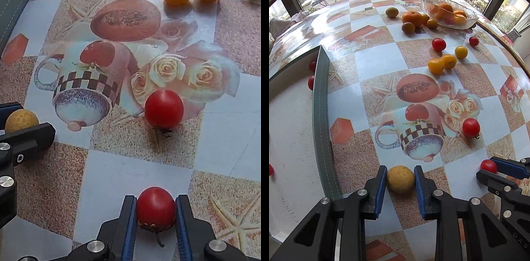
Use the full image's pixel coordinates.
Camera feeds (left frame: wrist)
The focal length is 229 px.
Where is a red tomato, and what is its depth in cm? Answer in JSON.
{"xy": [156, 208], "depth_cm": 11.2}
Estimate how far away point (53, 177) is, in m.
0.144
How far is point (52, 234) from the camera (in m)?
0.139
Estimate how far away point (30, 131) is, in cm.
12.1
